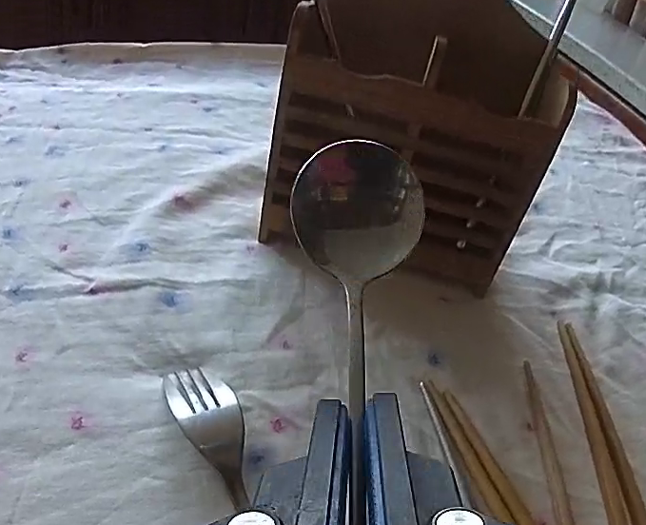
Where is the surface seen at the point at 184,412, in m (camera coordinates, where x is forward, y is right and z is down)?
(0.230, -0.057, 0.061)

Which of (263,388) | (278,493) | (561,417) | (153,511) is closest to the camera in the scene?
(278,493)

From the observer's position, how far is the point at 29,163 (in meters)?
0.354

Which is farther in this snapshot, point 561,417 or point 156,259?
point 156,259

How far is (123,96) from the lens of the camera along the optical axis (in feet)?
1.457

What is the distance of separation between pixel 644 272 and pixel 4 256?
1.443 ft

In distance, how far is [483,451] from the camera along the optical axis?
0.829ft

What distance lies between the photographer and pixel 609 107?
0.716 metres

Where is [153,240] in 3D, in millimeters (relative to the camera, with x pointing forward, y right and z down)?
(319, -95, -12)

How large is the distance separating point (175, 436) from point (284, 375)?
2.40 inches

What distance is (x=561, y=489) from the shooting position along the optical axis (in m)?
0.241

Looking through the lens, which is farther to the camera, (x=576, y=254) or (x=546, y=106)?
(x=576, y=254)

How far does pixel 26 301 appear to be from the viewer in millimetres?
267

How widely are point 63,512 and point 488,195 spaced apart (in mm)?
253

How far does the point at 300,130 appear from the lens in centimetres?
29.8

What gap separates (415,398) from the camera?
10.82 inches

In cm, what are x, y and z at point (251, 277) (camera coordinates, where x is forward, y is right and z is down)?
(31.6, -3.9, 0.8)

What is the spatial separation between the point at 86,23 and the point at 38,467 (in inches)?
46.72

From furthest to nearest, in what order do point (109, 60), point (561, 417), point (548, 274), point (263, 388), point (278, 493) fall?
point (109, 60) → point (548, 274) → point (561, 417) → point (263, 388) → point (278, 493)

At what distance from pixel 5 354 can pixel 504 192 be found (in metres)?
0.263

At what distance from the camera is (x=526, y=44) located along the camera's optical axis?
1.007 ft

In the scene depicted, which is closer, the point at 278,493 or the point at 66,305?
the point at 278,493

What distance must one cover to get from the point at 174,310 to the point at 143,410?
0.062m
